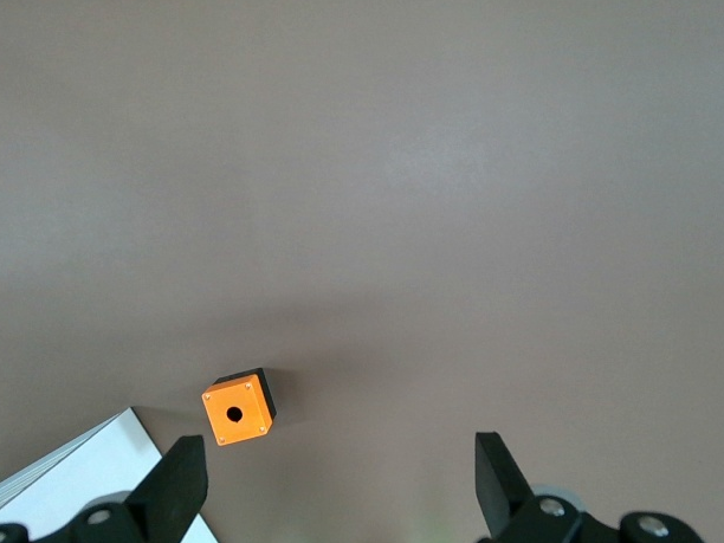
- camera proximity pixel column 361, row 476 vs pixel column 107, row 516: Pixel column 107, row 516
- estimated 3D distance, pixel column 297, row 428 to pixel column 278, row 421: 3.0 cm
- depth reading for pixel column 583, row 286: 65.0 cm
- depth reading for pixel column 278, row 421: 69.0 cm
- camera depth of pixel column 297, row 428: 69.1 cm
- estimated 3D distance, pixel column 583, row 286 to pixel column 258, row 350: 48.2 cm
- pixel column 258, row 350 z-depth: 67.8 cm
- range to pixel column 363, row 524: 70.6 cm
